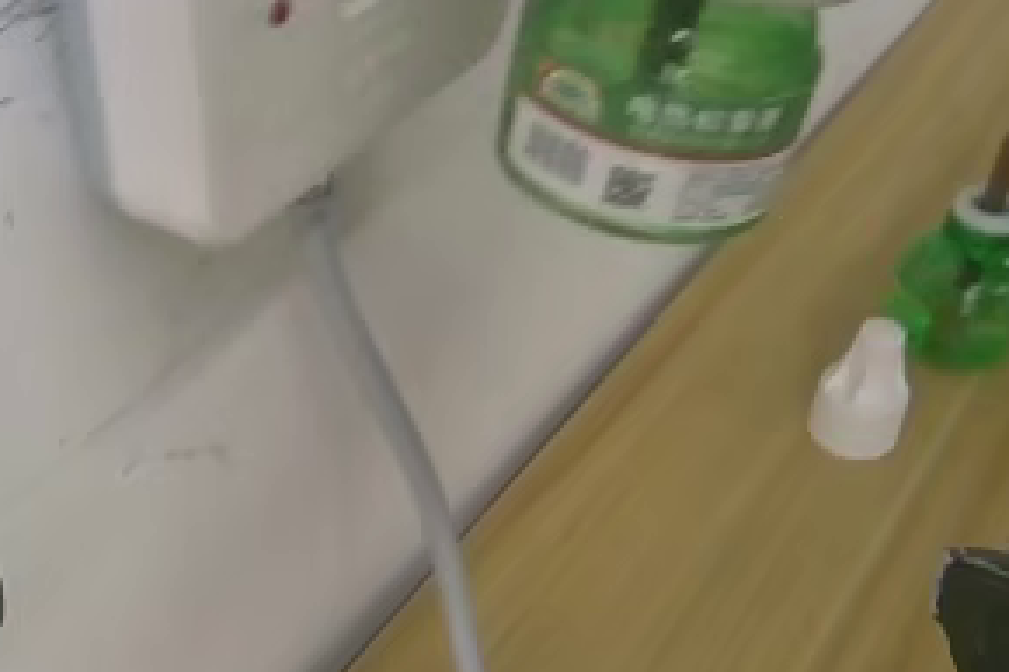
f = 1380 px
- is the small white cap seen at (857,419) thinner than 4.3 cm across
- yep
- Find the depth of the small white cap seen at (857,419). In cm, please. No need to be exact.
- approx. 41 cm
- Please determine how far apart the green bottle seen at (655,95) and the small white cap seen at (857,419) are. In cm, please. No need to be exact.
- approx. 24 cm
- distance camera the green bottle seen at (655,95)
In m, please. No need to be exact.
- approx. 0.19 m
